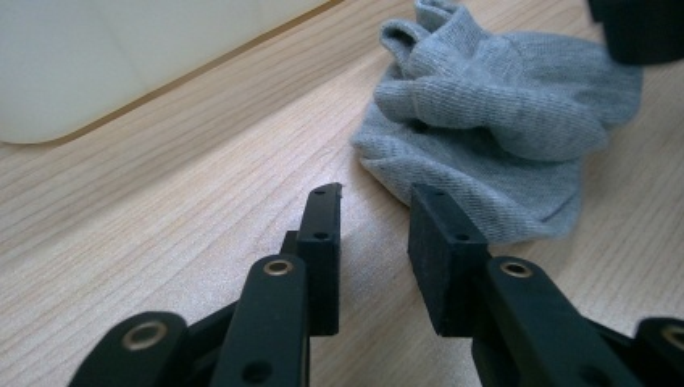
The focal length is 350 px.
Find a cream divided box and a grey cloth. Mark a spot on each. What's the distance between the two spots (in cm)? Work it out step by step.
Cream divided box: at (94, 52), depth ≈ 11.8 cm
Grey cloth: at (497, 105), depth ≈ 9.0 cm
Gap in the image plane ≈ 12.7 cm
Depth gap = 11.8 - 9.0 = 2.8 cm
Total distance = √(gap in the image plane² + depth gap²) = √(12.7² + 2.8²) = 13.0 cm
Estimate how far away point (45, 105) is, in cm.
11.9
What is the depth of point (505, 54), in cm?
10.7
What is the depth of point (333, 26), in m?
0.172
